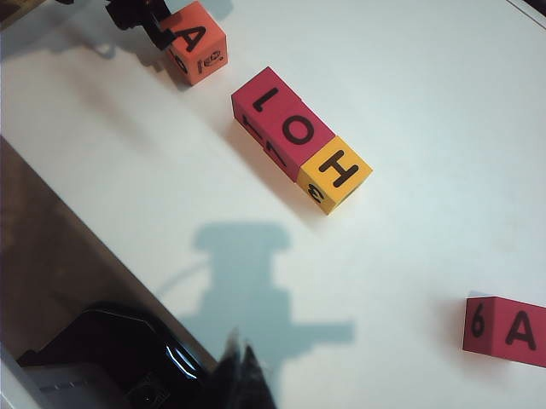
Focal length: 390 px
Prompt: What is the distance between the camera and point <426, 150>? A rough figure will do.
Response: 17 inches

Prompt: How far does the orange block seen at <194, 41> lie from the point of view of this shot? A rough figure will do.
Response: 15 inches

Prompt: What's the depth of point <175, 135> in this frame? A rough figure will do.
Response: 17 inches

